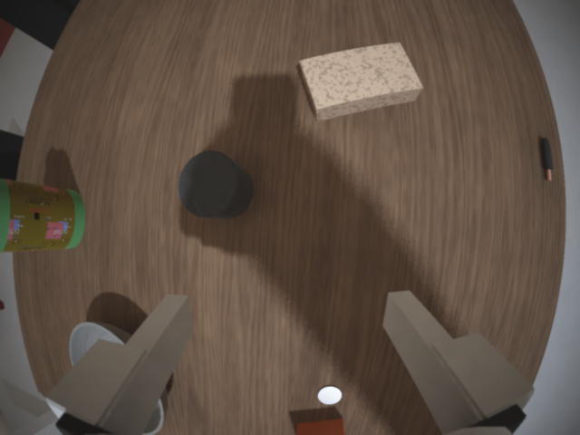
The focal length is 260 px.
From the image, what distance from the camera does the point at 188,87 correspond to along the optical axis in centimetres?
20.8

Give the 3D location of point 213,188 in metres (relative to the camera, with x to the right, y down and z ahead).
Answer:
(-0.049, -0.019, 0.160)

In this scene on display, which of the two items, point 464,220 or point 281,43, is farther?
point 281,43

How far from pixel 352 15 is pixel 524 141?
201 mm

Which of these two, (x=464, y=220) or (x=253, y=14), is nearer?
(x=464, y=220)

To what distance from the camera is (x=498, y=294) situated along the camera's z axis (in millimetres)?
164

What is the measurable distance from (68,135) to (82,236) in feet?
0.443

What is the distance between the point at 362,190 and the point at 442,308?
0.374ft

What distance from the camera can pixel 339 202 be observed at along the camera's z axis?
18.6cm

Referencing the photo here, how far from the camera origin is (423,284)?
17.5 centimetres

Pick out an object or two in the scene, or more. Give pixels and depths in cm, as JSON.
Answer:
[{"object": "cylinder", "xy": [215, 186], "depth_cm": 16.0}, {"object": "plug", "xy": [546, 158], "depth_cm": 15.2}, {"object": "box", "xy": [359, 80], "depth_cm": 16.4}, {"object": "coin", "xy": [329, 394], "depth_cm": 17.8}, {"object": "bottle", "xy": [39, 217], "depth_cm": 15.8}]

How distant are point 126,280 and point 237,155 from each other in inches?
6.24

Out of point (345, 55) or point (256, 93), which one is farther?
point (256, 93)

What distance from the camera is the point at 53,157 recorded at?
23.5 cm

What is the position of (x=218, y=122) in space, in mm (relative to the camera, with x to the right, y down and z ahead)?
(-59, -79, 201)

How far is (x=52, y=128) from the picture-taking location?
9.43 inches

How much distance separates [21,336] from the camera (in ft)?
3.479

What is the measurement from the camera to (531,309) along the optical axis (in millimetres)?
157
